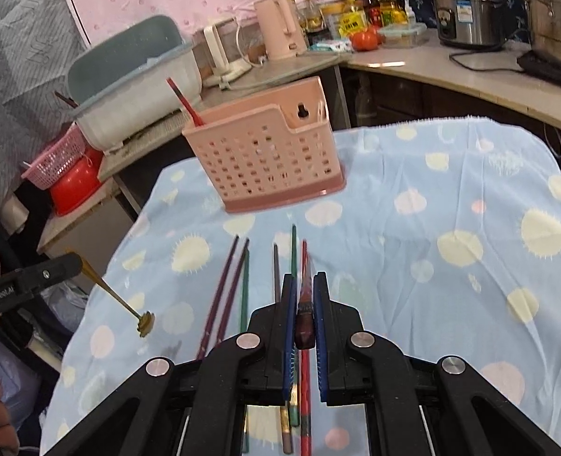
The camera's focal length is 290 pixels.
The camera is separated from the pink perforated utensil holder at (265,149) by 0.360 m.
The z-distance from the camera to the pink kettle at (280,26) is 0.839 m.
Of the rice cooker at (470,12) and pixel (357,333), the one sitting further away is the rice cooker at (470,12).
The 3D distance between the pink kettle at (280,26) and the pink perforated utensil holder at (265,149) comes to 0.760 m.
